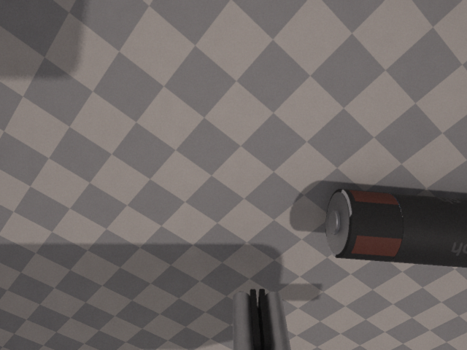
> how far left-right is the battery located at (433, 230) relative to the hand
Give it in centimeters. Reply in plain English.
I need to move sideways to line up with the battery located at (433, 230), and the move is 4.8 centimeters right.
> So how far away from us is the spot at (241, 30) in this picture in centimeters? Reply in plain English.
The camera's distance to the spot at (241, 30) comes out to 8.4 centimeters.
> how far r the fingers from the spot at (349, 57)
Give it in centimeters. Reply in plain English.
The gap from the gripper tips to the spot at (349, 57) is around 8.2 centimeters.
